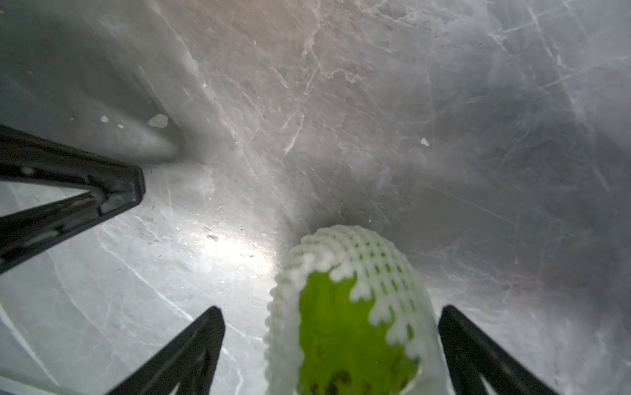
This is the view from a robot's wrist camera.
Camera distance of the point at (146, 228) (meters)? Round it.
0.15m
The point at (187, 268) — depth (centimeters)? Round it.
15cm
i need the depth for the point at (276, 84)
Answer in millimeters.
146mm
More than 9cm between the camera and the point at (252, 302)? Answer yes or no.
yes
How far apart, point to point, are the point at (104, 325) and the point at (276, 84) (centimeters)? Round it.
20cm
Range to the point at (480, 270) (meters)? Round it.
0.15m
